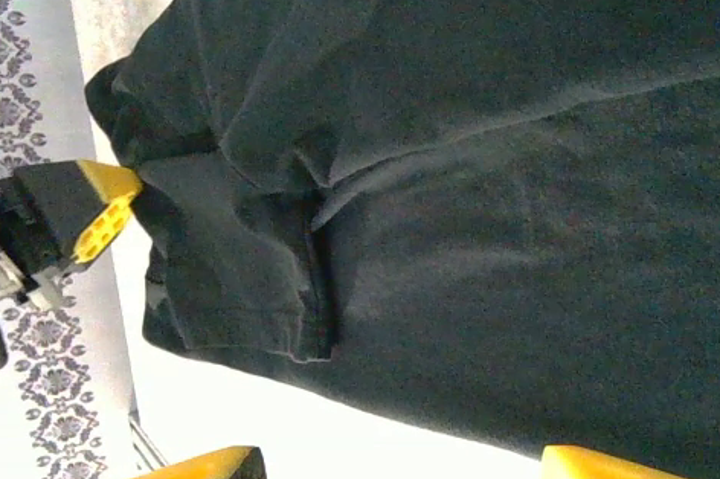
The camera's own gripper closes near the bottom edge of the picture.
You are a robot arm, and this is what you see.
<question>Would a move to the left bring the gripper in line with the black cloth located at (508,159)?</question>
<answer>no</answer>
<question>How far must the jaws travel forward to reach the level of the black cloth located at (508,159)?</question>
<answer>116 mm</answer>
